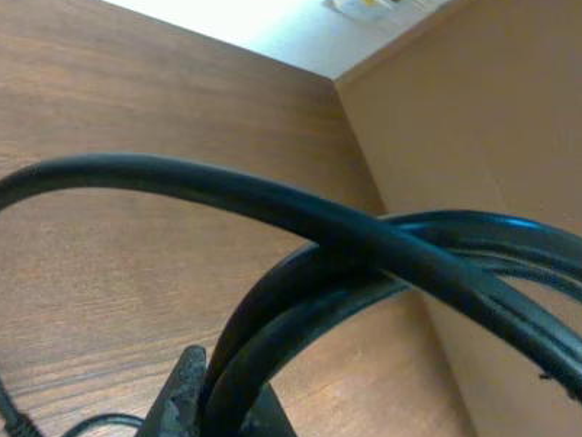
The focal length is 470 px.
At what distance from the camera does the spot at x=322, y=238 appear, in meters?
0.064 meters
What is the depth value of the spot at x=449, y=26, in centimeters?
84.9 centimeters
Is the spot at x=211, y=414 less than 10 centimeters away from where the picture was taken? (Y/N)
Y
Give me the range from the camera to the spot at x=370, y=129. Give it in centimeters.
93.1 centimeters
